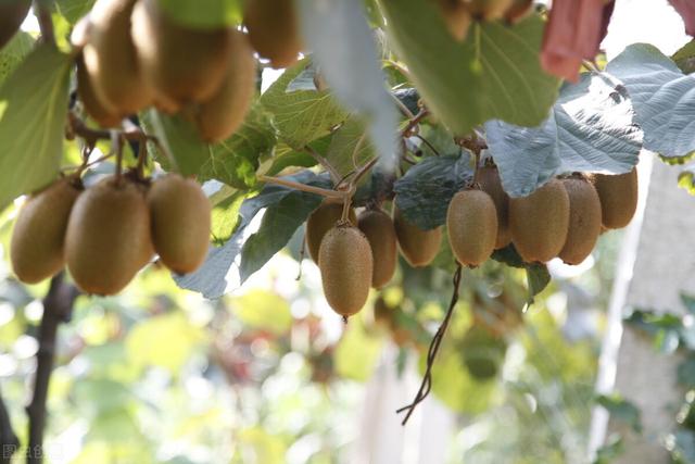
Operator: For this image, determine the depth of the kiwifruit seen at <108, 236>. Answer in cm. Answer in JSON.
Robot: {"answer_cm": 84.7}
Operator: How long would a straight line from the spot at <34, 224> to the large green leaf seen at <569, 137> be in cm? Answer in JSON.
Robot: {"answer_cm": 36.6}
Operator: Of the large green leaf seen at <569, 137> and the spot at <34, 224>, which lies nearer to the camera? Answer in JSON.
Robot: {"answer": "spot at <34, 224>"}
Operator: Can you tell if the spot at <9, 171> is closer to the camera than the spot at <198, 74>? Answer in JSON.
Robot: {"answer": false}
Operator: From where this photo was taken, how far away is the branch seen at <433, 351> in cm? Answer in JSON.
Robot: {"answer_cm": 115.9}
Operator: What is the distance between the camera and the spot at <577, 163> in cm? Answer in JSON.
Robot: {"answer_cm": 101.7}
